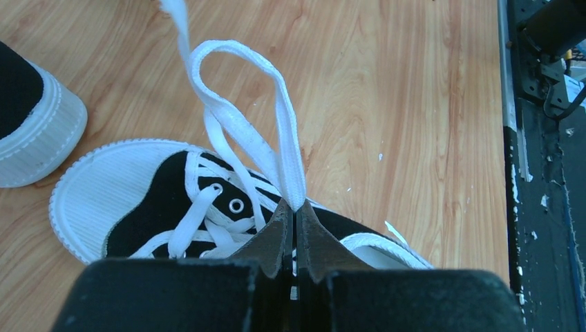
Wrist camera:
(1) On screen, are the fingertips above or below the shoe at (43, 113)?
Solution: Below
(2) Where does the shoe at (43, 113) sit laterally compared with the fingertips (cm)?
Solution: Left: 14.1 cm
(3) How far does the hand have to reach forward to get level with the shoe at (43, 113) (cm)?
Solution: 4.7 cm
